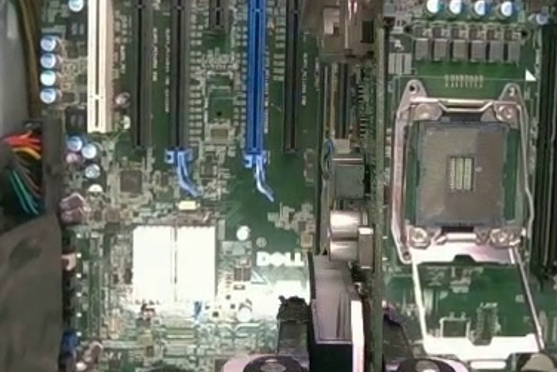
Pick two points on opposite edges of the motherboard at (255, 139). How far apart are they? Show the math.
True size: about 26.2 cm
Endpoints: (69, 147), (545, 129)
Apparent size = sqrt((545 - 69)^2 + (147 - 129)^2) = 476 px
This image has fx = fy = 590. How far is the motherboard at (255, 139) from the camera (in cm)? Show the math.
Depth = focal length * true size / apparent size = 590 * 26.2 / 476 = 32.5 cm
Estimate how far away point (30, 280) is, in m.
0.260
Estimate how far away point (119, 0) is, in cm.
31.1
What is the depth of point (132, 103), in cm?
31.4
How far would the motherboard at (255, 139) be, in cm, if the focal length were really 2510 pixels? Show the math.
Depth = focal length * true size / apparent size = 2510 * 26.2 / 476 = 138.2 cm
